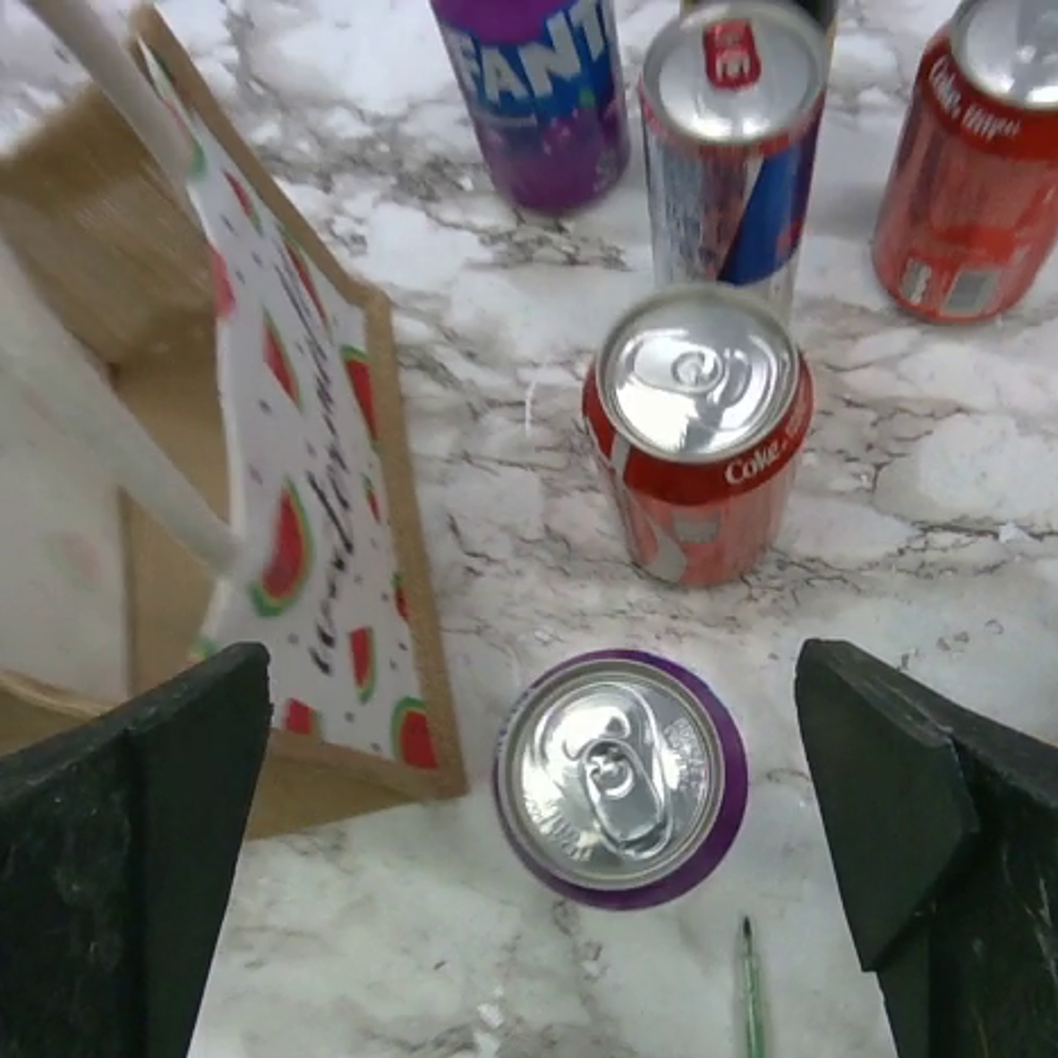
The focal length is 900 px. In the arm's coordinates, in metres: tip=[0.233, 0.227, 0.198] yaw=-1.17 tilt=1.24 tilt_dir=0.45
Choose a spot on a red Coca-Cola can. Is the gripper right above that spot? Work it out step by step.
Red Coca-Cola can: pixel (1027, 89)
Where the gripper would land: (589, 724)
Gap right in the picture: about 0.132 m
Gap up in the picture: about 0.175 m
Picture right, in the arm's axes = (cos(yaw), sin(yaw)) = (cos(-1.17), sin(-1.17)) = (0.390, -0.921)
Picture up, in the arm's axes = (-sin(yaw), cos(yaw)) = (0.921, 0.390)
Move = gap right * picture right + gap up * picture up = 0.132 * (0.390, -0.921) + 0.175 * (0.921, 0.390) = (0.213, -0.053) m
Goal = tip + move = (0.233, 0.227) + (0.213, -0.053) = (0.446, 0.174) m
Length of the move = sqrt(0.213^2 + (-0.053)^2) = 0.219 m
Lined up (within 0.02 m)? 0.219 >= 0.02, so no
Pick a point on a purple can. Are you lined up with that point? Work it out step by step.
Purple can: pixel (619, 782)
Where the gripper would land: (589, 724)
Gap right in the picture: about 0.007 m
Gap up in the picture: about -0.014 m
Picture right, in the arm's axes = (cos(yaw), sin(yaw)) = (cos(-1.17), sin(-1.17)) = (0.390, -0.921)
Picture up, in the arm's axes = (-sin(yaw), cos(yaw)) = (0.921, 0.390)
Move = gap right * picture right + gap up * picture up = 0.007 * (0.390, -0.921) + (-0.014) * (0.921, 0.390) = (-0.010, -0.012) m
Goal = tip + move = (0.233, 0.227) + (-0.010, -0.012) = (0.223, 0.215) m
Length of the move = sqrt((-0.010)^2 + (-0.012)^2) = 0.016 m
Lined up (within 0.02 m)? 0.016 < 0.02, so yes
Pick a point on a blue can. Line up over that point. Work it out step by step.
Blue can: pixel (735, 78)
Where the gripper would land: (589, 724)
Gap right in the picture: about 0.047 m
Gap up in the picture: about 0.171 m
Picture right, in the arm's axes = (cos(yaw), sin(yaw)) = (cos(-1.17), sin(-1.17)) = (0.390, -0.921)
Picture up, in the arm's axes = (-sin(yaw), cos(yaw)) = (0.921, 0.390)
Move = gap right * picture right + gap up * picture up = 0.047 * (0.390, -0.921) + 0.171 * (0.921, 0.390) = (0.176, 0.023) m
Goal = tip + move = (0.233, 0.227) + (0.176, 0.023) = (0.409, 0.250) m
Length of the move = sqrt(0.176^2 + 0.023^2) = 0.177 m
Lined up before moving (within 0.02 m)? 0.177 >= 0.02, so no
